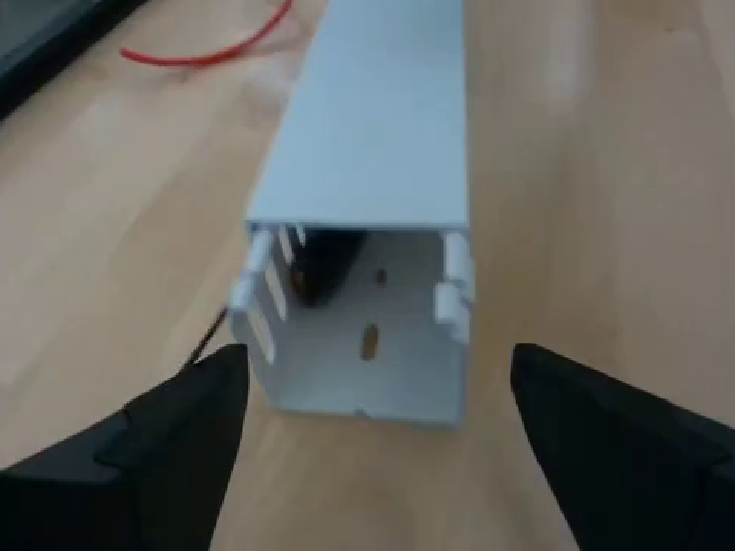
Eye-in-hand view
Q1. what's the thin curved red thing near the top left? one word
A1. Wire

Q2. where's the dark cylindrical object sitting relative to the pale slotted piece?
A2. Inside it, near the open end

Q3. How far is the white slotted channel at <375, 138> from my fingertips?
A3. roughly 6.1 cm

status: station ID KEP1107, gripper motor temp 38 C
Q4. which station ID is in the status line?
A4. KEP1107

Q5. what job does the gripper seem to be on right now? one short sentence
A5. It seems to be working at the open end of a cable duct, perhaps to reach the dark object inside.

